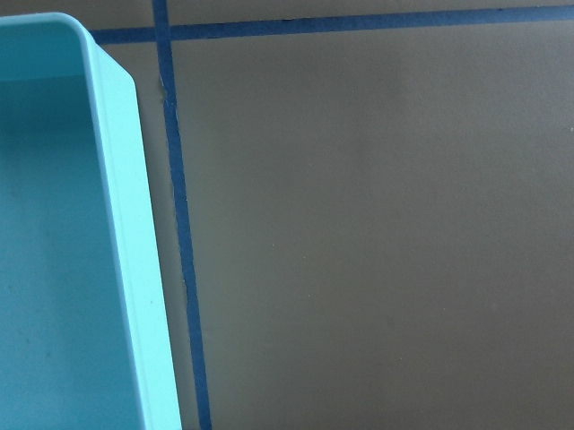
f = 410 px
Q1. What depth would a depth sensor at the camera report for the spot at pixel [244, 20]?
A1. 29.7 cm.

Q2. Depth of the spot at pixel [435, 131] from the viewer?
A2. 31.8 cm.

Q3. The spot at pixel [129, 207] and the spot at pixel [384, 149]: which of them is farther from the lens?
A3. The spot at pixel [384, 149].

